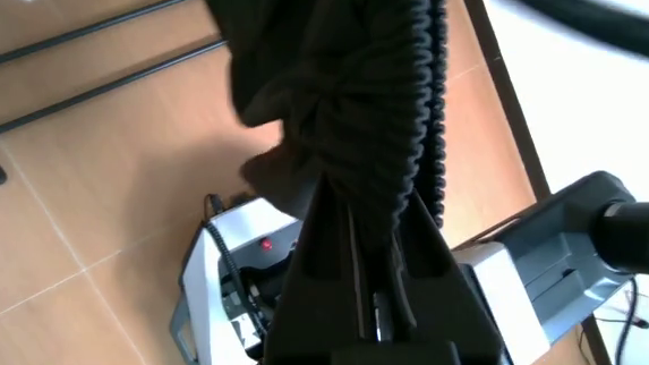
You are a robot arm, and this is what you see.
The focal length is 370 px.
**Question:** Tell me the distance between the camera and point (485, 147).
**Answer:** around 1.537 m

**Question:** What's the distance between point (174, 127) and point (566, 226)?
**Answer:** around 1.051 m

**Question:** Which one is more in the foreground, point (174, 127) or point (483, 95)?
**Answer:** point (174, 127)

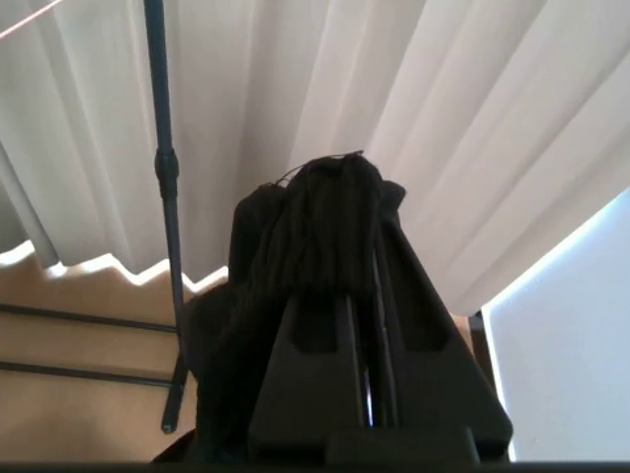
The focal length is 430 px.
**Question:** Tell me the distance between the camera and point (427, 226).
**Answer:** around 1.146 m

**Question:** What's the distance between point (112, 92) and point (133, 41)?
**Answer:** around 0.131 m

**Question:** Which one is more in the foreground, point (5, 365) or point (133, 41)?
**Answer:** point (133, 41)

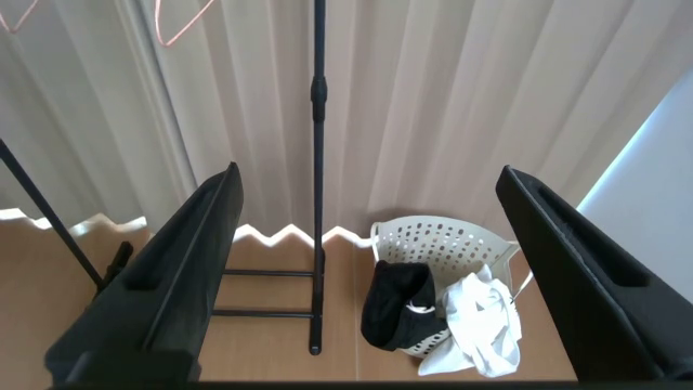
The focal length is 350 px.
**Question:** Tell me the distance between the camera and point (289, 200).
**Answer:** around 1.351 m

**Question:** What's the distance between point (468, 111) and point (289, 314)?
**Answer:** around 0.878 m

**Question:** Which one is more in the foreground, point (468, 111) or point (243, 238)?
**Answer:** point (468, 111)

